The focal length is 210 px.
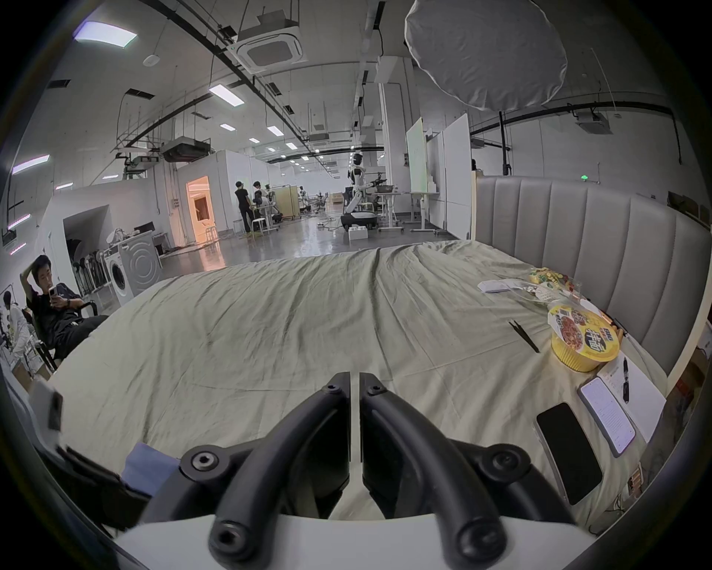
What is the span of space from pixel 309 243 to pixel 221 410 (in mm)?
3606

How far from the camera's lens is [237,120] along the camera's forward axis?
498.9 centimetres

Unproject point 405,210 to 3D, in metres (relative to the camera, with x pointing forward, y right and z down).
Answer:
(5.378, 1.319, -2.007)

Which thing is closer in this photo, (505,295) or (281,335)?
(281,335)

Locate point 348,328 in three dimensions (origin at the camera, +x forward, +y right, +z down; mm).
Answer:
(442, -17, 93)

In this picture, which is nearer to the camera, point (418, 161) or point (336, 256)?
point (336, 256)

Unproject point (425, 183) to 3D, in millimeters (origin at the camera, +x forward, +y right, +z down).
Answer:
(3286, 1209, -1770)

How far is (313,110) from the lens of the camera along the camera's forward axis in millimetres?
5951

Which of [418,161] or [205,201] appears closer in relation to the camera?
[418,161]

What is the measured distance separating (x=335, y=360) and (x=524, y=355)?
356mm

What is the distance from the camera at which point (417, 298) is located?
20.86 inches

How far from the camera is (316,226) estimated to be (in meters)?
5.313

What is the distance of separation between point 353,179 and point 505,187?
11.389 feet

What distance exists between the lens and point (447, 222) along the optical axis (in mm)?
3182

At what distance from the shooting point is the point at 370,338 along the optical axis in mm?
406

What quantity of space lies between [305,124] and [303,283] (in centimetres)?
838.3

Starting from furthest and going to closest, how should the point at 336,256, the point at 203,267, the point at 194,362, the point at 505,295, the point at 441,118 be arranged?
the point at 441,118 → the point at 203,267 → the point at 336,256 → the point at 505,295 → the point at 194,362

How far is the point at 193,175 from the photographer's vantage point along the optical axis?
522.0 centimetres

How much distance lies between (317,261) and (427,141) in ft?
12.992

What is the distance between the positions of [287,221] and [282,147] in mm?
2967

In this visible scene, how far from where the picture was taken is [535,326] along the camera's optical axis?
1.171ft

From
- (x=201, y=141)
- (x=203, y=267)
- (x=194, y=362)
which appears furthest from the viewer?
(x=201, y=141)

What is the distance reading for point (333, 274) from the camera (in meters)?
0.738
